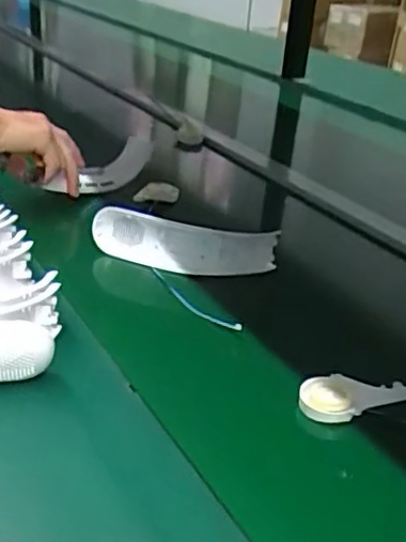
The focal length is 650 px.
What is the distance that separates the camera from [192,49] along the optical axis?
2.121 m

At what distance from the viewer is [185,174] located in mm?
1181

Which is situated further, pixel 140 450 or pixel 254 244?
pixel 254 244

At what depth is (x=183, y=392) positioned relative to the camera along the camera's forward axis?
65.3cm

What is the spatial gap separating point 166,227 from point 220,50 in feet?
4.582

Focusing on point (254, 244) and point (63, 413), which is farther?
point (254, 244)

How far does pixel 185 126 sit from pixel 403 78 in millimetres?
811

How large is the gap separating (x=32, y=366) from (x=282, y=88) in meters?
1.314

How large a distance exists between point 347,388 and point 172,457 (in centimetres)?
15.5

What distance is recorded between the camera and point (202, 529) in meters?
0.384

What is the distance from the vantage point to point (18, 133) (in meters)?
0.753

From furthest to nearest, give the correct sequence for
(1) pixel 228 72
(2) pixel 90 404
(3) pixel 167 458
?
(1) pixel 228 72, (2) pixel 90 404, (3) pixel 167 458

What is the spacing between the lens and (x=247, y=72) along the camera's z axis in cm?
179.3

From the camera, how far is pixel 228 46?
1.926m

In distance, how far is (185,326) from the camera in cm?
68.4

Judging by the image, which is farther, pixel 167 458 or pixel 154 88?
pixel 154 88

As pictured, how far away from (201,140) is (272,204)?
19.2 cm

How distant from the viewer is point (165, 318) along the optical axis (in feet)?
2.310

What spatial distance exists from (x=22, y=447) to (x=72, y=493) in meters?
0.052

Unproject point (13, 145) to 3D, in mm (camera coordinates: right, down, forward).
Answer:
(-223, -146, 765)

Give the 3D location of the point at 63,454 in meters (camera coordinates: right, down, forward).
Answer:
(-0.095, 0.125, 0.429)

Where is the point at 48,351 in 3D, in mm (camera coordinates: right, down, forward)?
(-118, 61, 486)

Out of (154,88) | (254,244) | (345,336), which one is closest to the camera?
(254,244)
